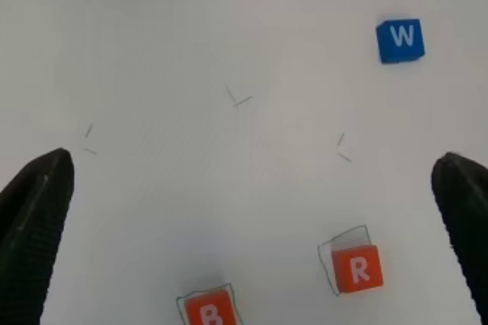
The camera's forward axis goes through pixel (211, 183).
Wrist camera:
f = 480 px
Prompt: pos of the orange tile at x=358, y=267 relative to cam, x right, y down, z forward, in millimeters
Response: 104, 59, 340

